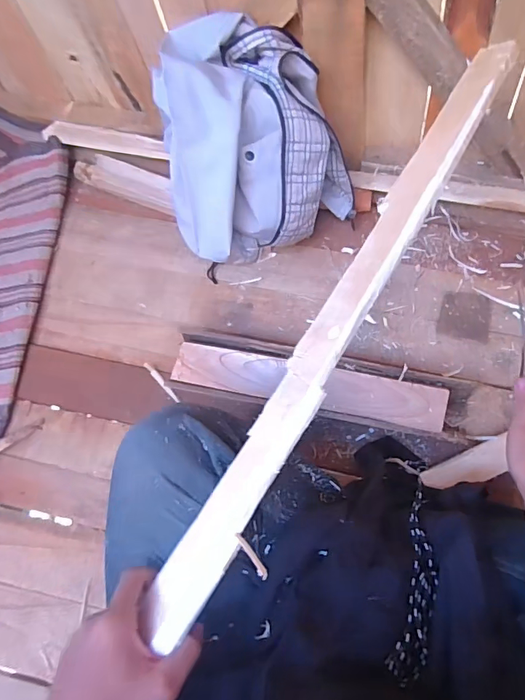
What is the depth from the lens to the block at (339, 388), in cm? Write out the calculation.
Edges: (176, 360), (446, 413)
Actual size parallel to the image plane ≈ 38.9 cm
Size in the image = √((446 - 176)² + (413 - 360)²) = 275 px
Focal length ≈ 450 px
Distance = focal length × actual size / size in the image = 450 × 38.9 / 275 = 63.7 cm
